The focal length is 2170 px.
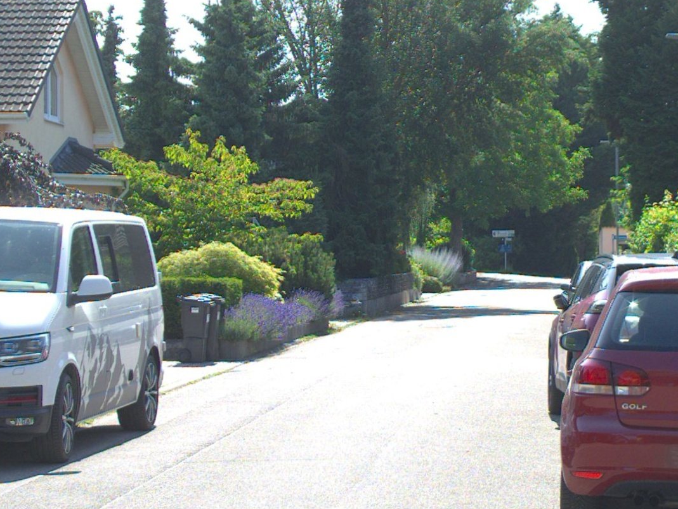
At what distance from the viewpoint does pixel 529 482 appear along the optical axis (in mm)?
14754

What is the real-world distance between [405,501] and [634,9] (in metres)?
50.2

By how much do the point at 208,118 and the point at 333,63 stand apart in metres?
10.8

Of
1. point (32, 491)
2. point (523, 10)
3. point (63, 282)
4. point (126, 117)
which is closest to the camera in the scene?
point (32, 491)

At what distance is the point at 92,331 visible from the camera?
16.6 metres

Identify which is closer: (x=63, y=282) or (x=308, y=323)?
(x=63, y=282)

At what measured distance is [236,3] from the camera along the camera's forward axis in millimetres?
53960

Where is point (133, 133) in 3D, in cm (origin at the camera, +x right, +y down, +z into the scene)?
(-442, -258, 4687)

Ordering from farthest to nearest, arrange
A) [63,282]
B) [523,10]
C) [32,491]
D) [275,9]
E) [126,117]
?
[523,10] → [275,9] → [126,117] → [63,282] → [32,491]

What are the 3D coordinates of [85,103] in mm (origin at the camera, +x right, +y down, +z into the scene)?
(-5135, -3050, 44170)

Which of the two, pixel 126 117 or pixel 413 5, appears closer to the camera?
pixel 126 117

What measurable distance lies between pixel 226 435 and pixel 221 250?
18115 mm

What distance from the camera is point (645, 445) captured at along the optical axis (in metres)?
11.2

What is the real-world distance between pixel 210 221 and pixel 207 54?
12465 millimetres

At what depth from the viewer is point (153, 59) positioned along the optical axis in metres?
54.7

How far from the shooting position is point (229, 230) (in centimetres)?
4403

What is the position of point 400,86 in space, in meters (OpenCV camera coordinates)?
(1.64, -4.46, 58.26)

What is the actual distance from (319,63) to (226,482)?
48.8 metres

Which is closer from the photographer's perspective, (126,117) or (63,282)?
(63,282)

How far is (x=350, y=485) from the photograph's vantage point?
14.5m

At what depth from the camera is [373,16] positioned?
57877 mm

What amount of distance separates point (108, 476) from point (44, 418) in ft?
2.58

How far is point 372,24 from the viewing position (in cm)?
5783
